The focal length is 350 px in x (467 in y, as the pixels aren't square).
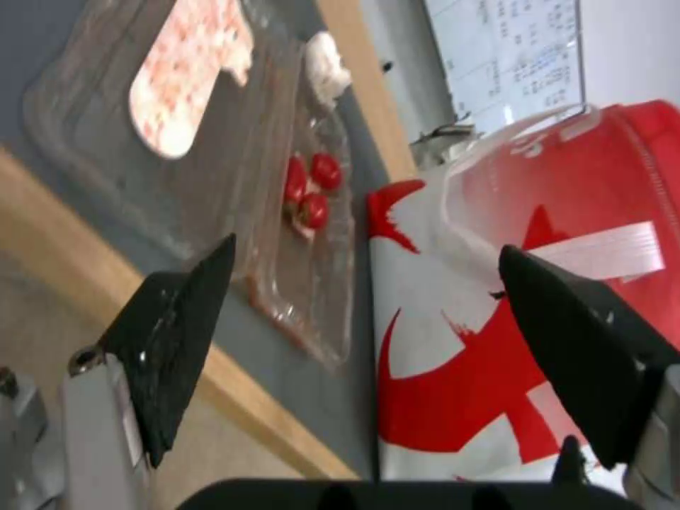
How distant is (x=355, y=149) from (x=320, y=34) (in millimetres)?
120

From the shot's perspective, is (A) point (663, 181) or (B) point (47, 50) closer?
(B) point (47, 50)

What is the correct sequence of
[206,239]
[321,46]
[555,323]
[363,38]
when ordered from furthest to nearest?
[363,38] → [321,46] → [206,239] → [555,323]

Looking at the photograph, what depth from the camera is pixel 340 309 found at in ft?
0.967

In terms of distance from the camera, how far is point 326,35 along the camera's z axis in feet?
1.136

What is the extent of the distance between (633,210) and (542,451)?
5.45 inches

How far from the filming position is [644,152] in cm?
23.1

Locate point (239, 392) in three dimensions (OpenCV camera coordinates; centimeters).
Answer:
(-5.7, 5.8, 19.4)

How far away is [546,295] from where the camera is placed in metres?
0.097

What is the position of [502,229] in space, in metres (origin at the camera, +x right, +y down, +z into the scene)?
(0.139, -0.018, 0.293)

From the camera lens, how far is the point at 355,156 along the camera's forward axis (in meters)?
0.436

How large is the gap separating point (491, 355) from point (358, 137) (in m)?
0.268

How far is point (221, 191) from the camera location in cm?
20.7

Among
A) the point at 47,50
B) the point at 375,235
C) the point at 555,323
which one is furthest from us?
the point at 375,235

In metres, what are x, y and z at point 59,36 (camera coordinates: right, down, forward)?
(-0.116, -0.068, 0.140)

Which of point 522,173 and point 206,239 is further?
point 522,173

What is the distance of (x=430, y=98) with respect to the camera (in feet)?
9.629

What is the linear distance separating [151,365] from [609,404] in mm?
103

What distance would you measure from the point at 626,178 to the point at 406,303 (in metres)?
0.188

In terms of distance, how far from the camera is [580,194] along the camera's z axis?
0.833 feet

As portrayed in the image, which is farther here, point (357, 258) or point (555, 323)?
point (357, 258)

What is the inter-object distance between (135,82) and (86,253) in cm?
6.8

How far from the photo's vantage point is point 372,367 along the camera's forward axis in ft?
1.154
